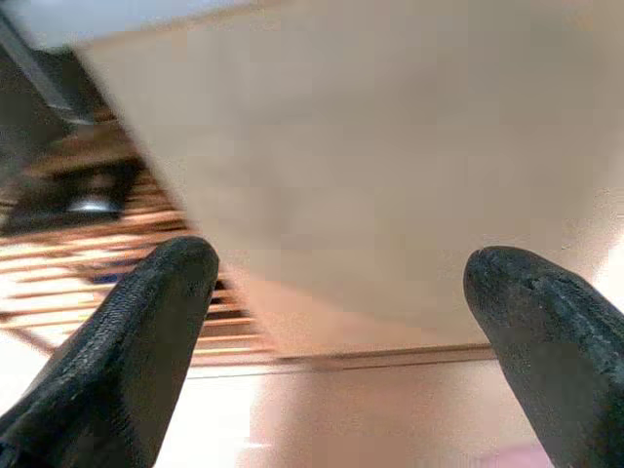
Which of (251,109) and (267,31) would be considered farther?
(251,109)

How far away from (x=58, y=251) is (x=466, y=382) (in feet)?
2.803

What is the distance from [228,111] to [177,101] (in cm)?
4.6

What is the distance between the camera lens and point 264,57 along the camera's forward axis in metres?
0.318

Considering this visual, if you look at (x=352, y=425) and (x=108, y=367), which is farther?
(x=352, y=425)

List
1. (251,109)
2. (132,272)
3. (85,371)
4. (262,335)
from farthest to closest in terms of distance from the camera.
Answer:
(262,335)
(251,109)
(132,272)
(85,371)

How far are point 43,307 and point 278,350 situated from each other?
0.530 m

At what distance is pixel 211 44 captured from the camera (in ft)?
1.023

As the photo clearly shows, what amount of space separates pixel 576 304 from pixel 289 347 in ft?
2.457

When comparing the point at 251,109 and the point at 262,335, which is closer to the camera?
the point at 251,109

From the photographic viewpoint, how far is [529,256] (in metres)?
0.083

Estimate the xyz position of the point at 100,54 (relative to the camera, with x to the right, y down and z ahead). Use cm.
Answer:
(-17.4, -14.5, 32.2)

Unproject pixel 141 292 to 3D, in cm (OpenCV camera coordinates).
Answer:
(-3.0, 1.1, 7.0)

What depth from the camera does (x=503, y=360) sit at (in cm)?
8.9

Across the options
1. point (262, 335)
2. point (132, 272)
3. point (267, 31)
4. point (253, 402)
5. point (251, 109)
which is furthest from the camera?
point (253, 402)

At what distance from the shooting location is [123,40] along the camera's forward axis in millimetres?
312

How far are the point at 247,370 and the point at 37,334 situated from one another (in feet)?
1.574

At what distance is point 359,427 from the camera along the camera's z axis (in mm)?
806

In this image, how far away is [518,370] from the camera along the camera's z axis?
8.2 centimetres

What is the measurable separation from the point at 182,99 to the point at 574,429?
0.362m

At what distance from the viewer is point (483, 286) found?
92 mm

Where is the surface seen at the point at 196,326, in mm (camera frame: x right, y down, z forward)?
(-26, 22, 88)

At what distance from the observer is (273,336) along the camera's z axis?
748 millimetres
